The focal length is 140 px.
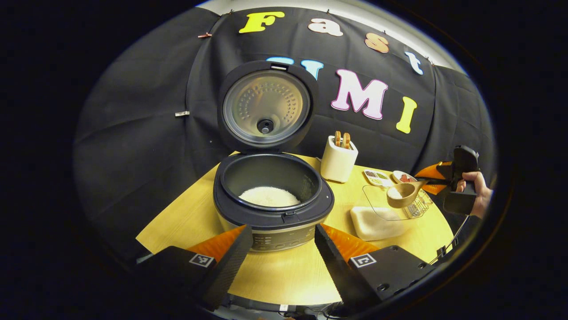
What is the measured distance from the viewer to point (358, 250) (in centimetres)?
7.8

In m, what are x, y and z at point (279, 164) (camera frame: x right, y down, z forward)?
(-0.012, 0.003, 0.370)

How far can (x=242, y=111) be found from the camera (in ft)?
0.979

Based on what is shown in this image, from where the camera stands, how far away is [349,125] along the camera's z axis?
730 mm

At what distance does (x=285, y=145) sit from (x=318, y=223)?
0.794 feet

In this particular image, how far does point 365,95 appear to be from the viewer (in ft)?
2.101

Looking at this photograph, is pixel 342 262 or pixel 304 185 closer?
pixel 342 262

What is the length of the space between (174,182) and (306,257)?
34.81 inches

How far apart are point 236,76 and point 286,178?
1.012 feet

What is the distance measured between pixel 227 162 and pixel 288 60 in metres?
0.741

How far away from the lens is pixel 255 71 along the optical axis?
22.1cm

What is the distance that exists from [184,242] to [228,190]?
0.690ft

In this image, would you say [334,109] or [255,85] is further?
[334,109]

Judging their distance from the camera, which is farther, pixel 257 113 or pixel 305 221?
pixel 257 113

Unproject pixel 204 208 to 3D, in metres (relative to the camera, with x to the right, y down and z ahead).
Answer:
(-0.228, 0.148, 0.341)

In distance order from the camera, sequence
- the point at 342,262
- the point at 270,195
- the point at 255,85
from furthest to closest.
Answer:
the point at 270,195
the point at 255,85
the point at 342,262

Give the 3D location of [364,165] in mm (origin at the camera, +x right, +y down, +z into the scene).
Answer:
(515, 14, 814)

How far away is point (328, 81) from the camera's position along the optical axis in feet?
2.097

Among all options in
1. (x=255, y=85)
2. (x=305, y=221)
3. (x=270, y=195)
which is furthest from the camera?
(x=270, y=195)

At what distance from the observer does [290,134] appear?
36.5 cm

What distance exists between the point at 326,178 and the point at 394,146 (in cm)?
62.3

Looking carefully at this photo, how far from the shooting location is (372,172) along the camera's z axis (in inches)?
26.03

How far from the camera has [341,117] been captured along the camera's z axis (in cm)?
71.7
